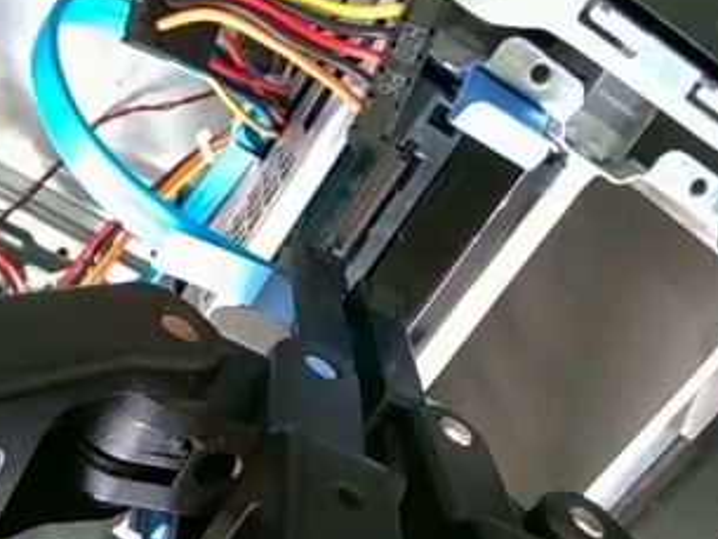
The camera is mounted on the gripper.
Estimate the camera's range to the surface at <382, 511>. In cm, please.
9.3
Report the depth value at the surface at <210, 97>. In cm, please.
31.1
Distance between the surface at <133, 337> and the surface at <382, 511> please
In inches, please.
1.4
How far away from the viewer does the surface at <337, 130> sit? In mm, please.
169
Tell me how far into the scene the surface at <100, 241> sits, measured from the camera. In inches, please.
10.0
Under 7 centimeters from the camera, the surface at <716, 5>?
nope
